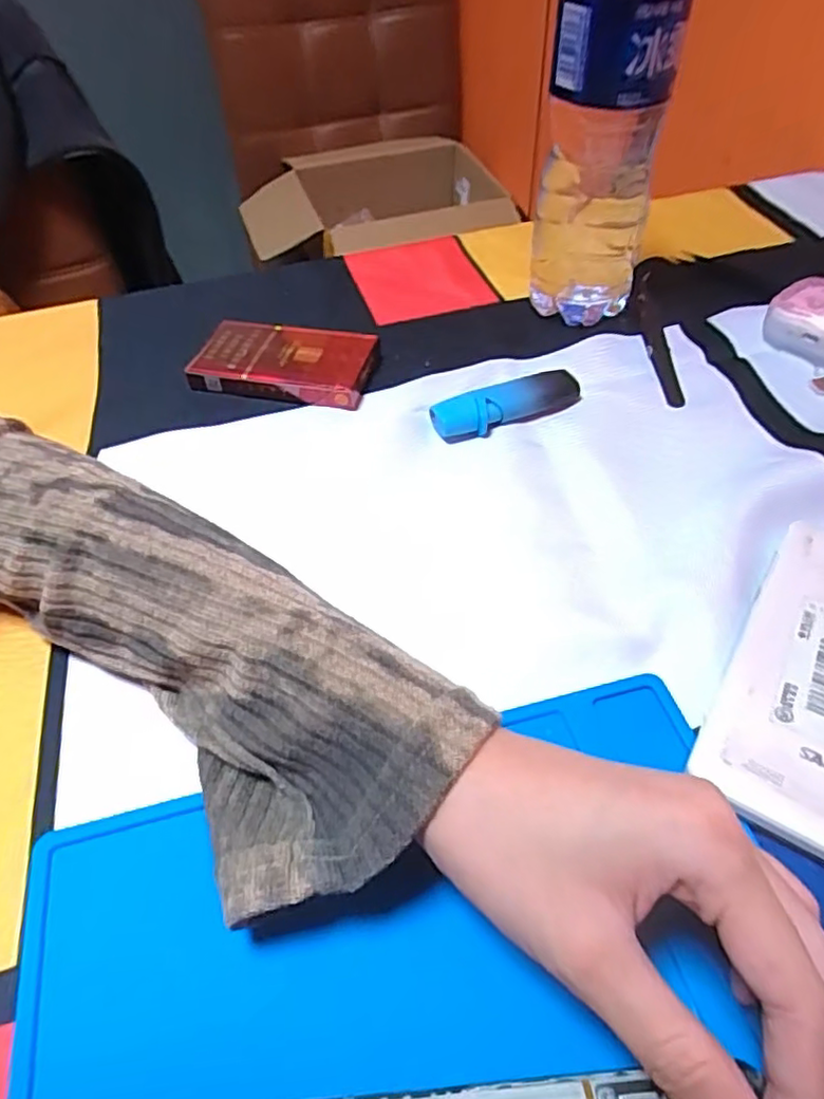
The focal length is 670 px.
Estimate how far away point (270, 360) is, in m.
0.39
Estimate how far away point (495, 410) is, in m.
0.36
